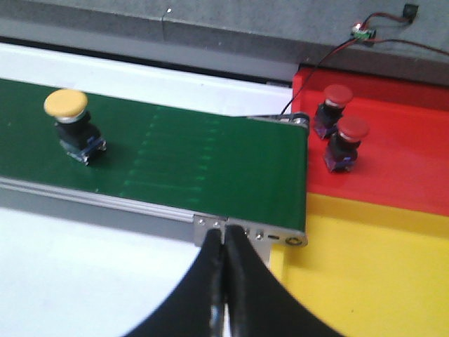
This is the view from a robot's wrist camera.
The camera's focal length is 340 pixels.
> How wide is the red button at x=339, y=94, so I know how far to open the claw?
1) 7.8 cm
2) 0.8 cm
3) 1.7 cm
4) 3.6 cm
4
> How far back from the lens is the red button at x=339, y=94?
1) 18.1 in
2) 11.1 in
1
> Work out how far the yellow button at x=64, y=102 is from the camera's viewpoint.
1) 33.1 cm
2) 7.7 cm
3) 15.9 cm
1
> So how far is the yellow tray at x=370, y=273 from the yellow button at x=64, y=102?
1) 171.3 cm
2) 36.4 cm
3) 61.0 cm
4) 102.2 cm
2
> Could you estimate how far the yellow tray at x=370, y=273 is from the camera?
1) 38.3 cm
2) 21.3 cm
1
